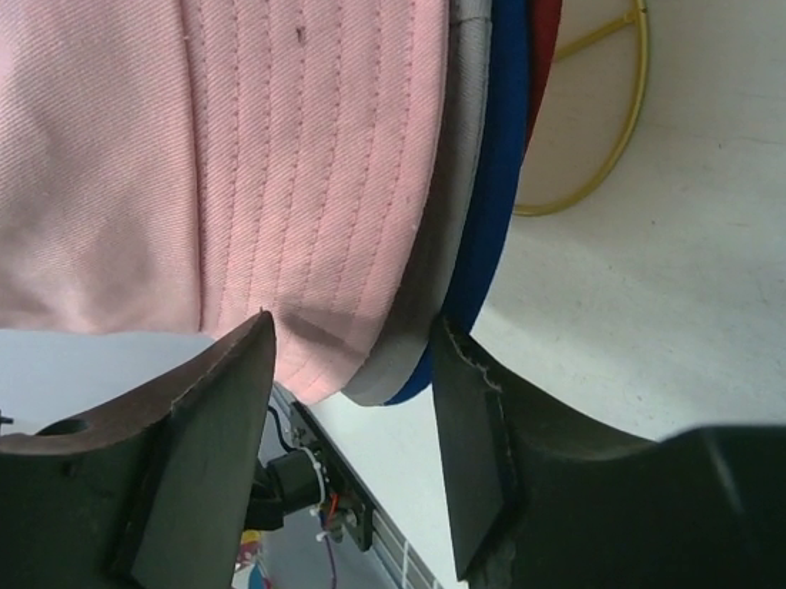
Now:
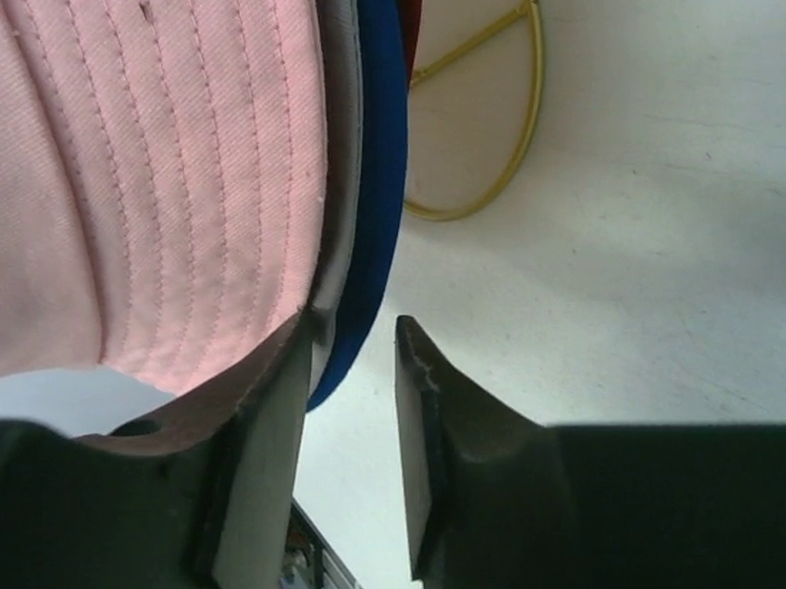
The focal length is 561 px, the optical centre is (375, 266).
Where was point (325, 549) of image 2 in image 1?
[376, 510]
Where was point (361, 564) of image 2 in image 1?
[414, 523]
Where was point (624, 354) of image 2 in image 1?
[698, 322]
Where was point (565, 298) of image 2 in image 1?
[643, 269]
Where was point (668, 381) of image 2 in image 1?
[740, 347]
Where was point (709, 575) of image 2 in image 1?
on the gripper
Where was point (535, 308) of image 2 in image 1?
[612, 278]
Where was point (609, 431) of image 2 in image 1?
on the gripper
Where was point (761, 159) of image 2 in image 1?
out of view
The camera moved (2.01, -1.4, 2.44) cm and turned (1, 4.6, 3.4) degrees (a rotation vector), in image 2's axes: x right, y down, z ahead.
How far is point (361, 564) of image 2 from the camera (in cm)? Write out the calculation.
In image 1: (414, 523)
Lens distortion: small
Corrected for the turn = (414, 523) rotated by (-1, -4.6, -3.4) degrees = (385, 533)
Disparity in y = 533 - 564 = -31 px
Pixels from centre = 533 - 266 = 267 px
Depth = (focal length * move down - pixels from centre * move ahead) / disparity = (561 * (-1.4) - 267 * 2.44) / (-31) = (-785.4 - 651.48) / (-31) = -1436.88 / (-31) = 46.4 cm
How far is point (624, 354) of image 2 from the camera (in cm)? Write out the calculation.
In image 1: (698, 322)
Lens distortion: small
Corrected for the turn = (698, 322) rotated by (-1, -4.6, -3.4) degrees = (644, 312)
Disparity in y = 312 - 354 = -42 px
Pixels from centre = 312 - 266 = 46 px
Depth = (focal length * move down - pixels from centre * move ahead) / disparity = (561 * (-1.4) - 46 * 2.44) / (-42) = (-785.4 - 112.24) / (-42) = -897.64 / (-42) = 21.4 cm
